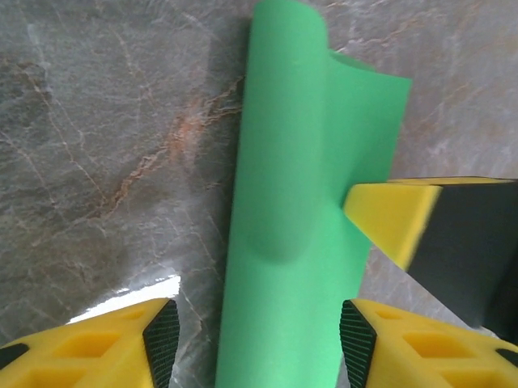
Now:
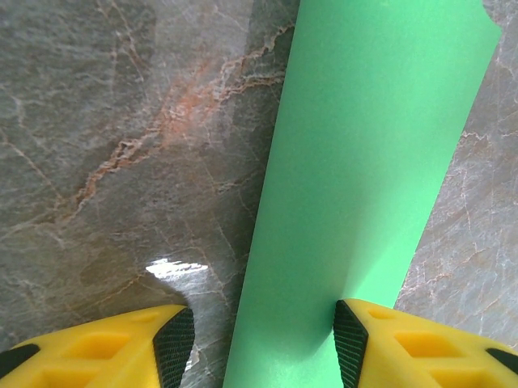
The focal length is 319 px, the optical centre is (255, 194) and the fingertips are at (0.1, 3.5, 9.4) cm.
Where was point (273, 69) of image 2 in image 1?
[236, 103]
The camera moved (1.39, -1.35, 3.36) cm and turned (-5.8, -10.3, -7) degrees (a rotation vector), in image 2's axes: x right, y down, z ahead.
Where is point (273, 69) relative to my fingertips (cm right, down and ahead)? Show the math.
Match in image 1: (236, 103)
Lens distortion: small
Corrected for the turn = (236, 103) rotated by (5.8, 10.3, 7) degrees = (308, 68)
Shift in x = 308 - 273 = 35 px
Pixels from centre = 308 - 255 = 53 px
Depth = (focal length * move right - pixels from centre * move ahead) / shift = (319 * 1.39 - 53 * 3.36) / 35 = (443.41 - 178.08) / 35 = 265.33 / 35 = 7.6 cm
Right of the camera = (x - centre x) * depth / focal length = (273 - 255) * 7.6 / 319 = 0.4 cm
Down from the camera = (y - centre y) * depth / focal length = (69 - 194) * 7.6 / 319 = -3.0 cm
Offset = (right, down, depth) - fingertips = (0.4, -3.0, 7.6) - (0.1, 3.5, 9.4) = (0.3, -6.5, -1.8) cm
Is that point where the fingertips would close? no
